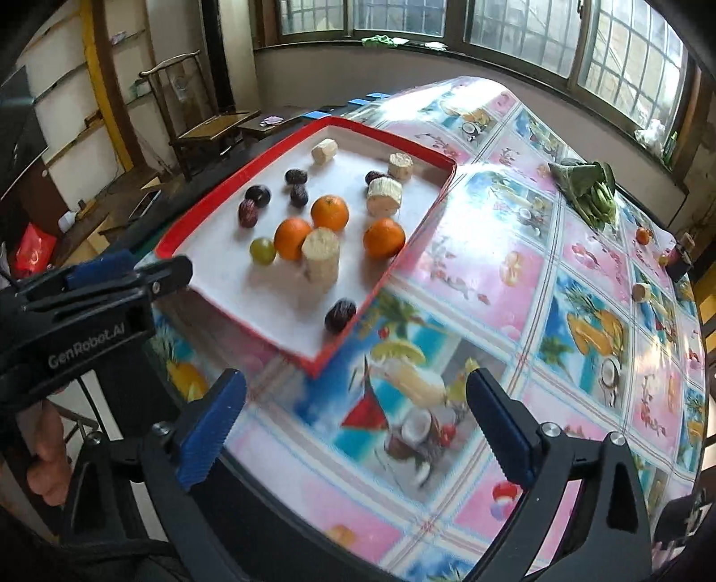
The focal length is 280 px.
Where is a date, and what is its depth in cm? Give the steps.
Position in the image: (340, 316)
Endpoints: (327, 331), (351, 300)
Apparent span = sqrt((351 - 327)^2 + (331 - 300)^2) = 39 px
True span: about 2.8 cm
Distance from the camera = focal length * true span / apparent span = 280 * 2.8 / 39 = 20.1 cm
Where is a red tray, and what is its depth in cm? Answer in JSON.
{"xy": [356, 272], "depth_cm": 23.1}
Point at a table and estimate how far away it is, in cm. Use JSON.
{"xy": [515, 314], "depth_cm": 21.3}
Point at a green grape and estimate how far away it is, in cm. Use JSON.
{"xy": [263, 251], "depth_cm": 21.8}
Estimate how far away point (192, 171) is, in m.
1.414
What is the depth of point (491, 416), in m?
0.083
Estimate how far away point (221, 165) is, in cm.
34.9
